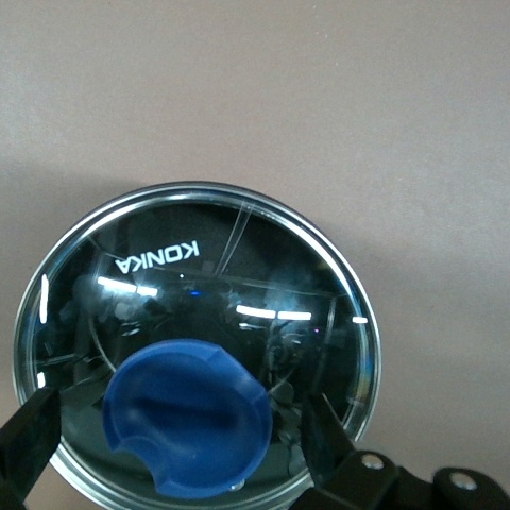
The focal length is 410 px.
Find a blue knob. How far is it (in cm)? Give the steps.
Location: (186, 421)
Edge pixels: (124, 360), (251, 475)
Apparent size = sqrt((251 - 124)^2 + (475 - 360)^2) = 171 px
Real size ≈ 6.2 cm
Depth = focal length * real size / apparent size = 410 * 6.2 / 171 = 14.9 cm
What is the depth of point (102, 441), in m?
0.212
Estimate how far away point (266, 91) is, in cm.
25.3
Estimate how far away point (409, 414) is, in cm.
28.5
